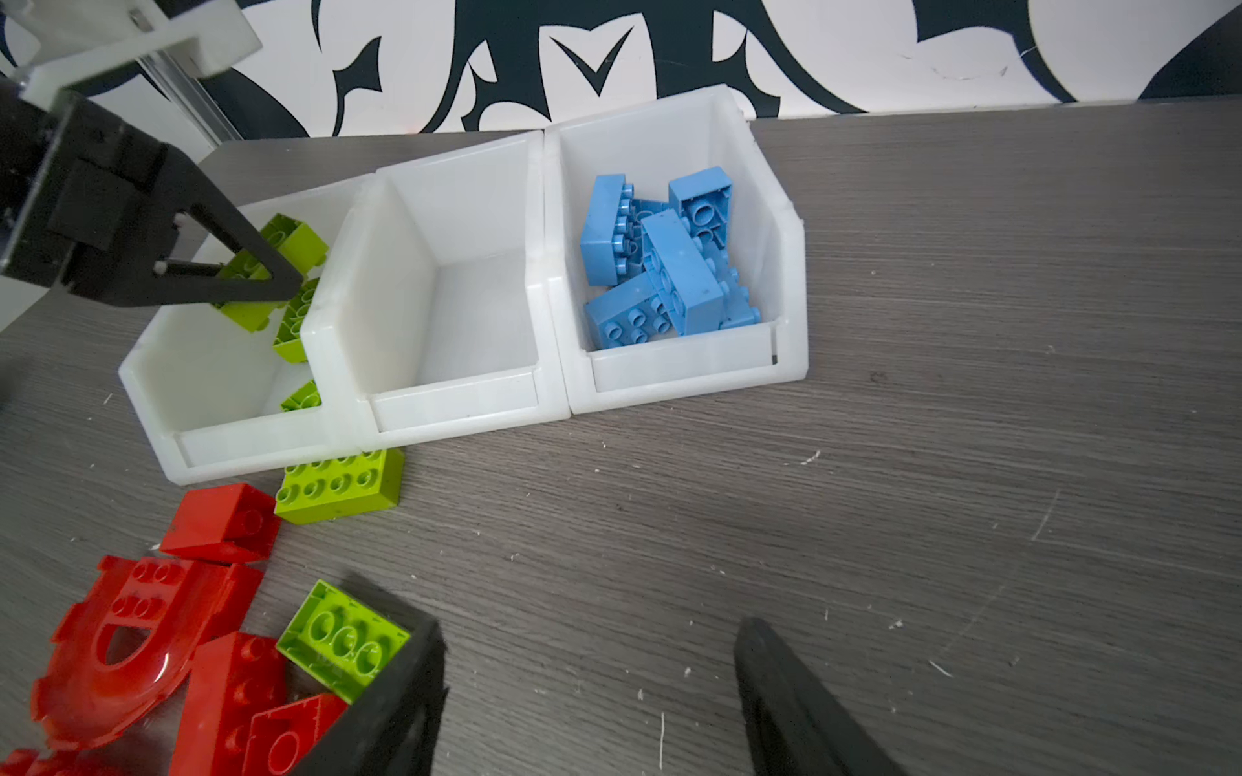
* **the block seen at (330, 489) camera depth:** 24 centimeters.
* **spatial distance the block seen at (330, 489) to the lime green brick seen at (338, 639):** 7 centimeters.
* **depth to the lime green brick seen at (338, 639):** 21 centimeters.
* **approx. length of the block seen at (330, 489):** 7 centimeters.
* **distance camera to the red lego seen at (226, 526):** 23 centimeters.
